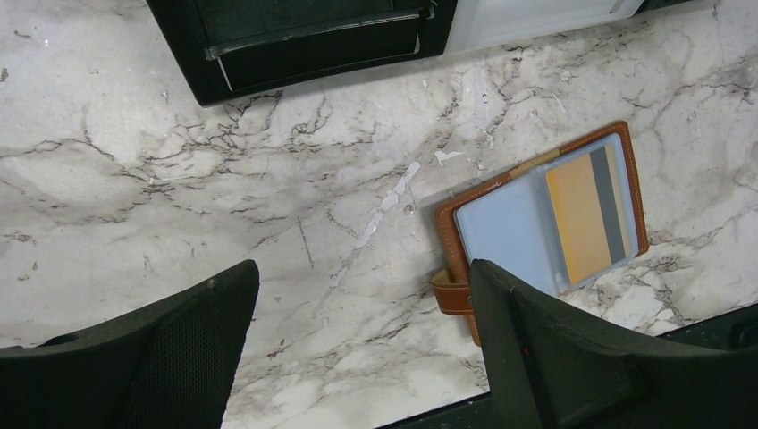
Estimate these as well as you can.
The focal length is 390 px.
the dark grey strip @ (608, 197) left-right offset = 6.4 inches to the right
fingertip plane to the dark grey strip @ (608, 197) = 3.9 inches
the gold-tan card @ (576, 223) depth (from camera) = 10.3 inches
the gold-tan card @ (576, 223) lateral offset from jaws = 5.5 inches to the right
